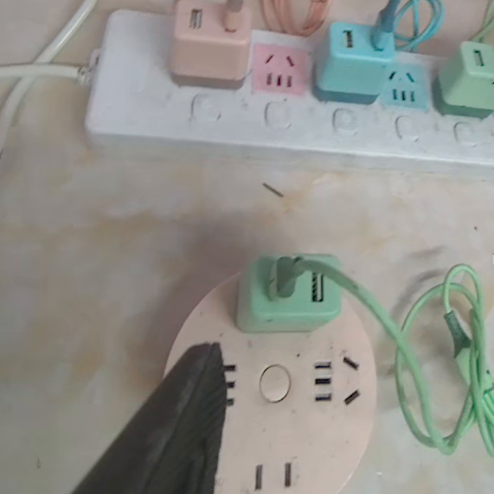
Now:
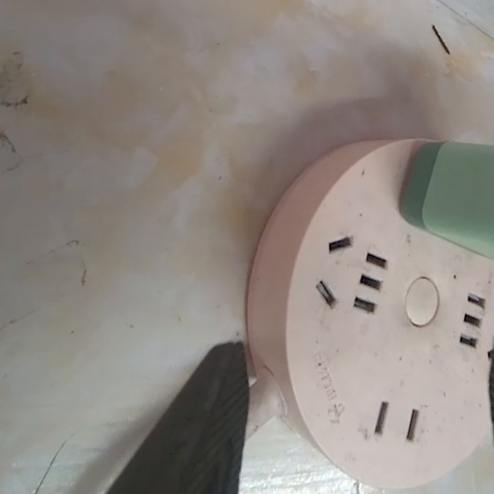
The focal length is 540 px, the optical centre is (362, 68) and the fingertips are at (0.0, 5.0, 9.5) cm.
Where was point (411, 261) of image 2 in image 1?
[257, 358]
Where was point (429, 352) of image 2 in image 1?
[289, 417]
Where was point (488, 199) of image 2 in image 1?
[250, 295]
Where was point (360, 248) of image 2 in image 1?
[213, 365]
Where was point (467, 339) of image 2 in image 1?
[322, 396]
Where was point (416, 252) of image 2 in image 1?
[259, 350]
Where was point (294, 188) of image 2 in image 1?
[171, 345]
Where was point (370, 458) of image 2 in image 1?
out of view
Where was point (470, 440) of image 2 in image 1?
[345, 471]
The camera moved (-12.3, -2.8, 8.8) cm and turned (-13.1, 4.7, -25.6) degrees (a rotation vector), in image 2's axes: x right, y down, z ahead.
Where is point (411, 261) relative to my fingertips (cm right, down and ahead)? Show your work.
Match in image 1: (257, 358)
Lens distortion: small
Corrected for the turn = (257, 358) rotated by (13.1, -4.7, 25.6) degrees = (138, 146)
Disparity in x = 138 - 411 = -273 px
Pixels from centre = 138 - 362 = -224 px
Depth = (focal length · move right - pixels from centre · move ahead) / disparity = (540 · (-12.3) - (-224) · 8.8) / (-273) = (-6642 - (-1971.2)) / (-273) = -4670.8 / (-273) = 17.1 cm
Right of the camera ≈ 1.6 cm
Down from the camera ≈ 5.7 cm
Offset = (right, down, depth) - fingertips = (1.6, 5.7, 17.1) - (0.0, 5.0, 9.5) = (1.6, 0.7, 7.6) cm
Is that point where the fingertips would close? no
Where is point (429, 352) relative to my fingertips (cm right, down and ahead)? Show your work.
Match in image 1: (289, 417)
Lens distortion: small
Corrected for the turn = (289, 417) rotated by (13.1, -4.7, 25.6) degrees = (146, 204)
Disparity in x = 146 - 429 = -283 px
Pixels from centre = 146 - 362 = -216 px
Depth = (focal length · move right - pixels from centre · move ahead) / disparity = (540 · (-12.3) - (-216) · 8.8) / (-283) = (-6642 - (-1900.8)) / (-283) = -4741.2 / (-283) = 16.8 cm
Right of the camera ≈ 2.1 cm
Down from the camera ≈ 8.2 cm
Offset = (right, down, depth) - fingertips = (2.1, 8.2, 16.8) - (0.0, 5.0, 9.5) = (2.1, 3.2, 7.3) cm
Is that point where the fingertips would close? no
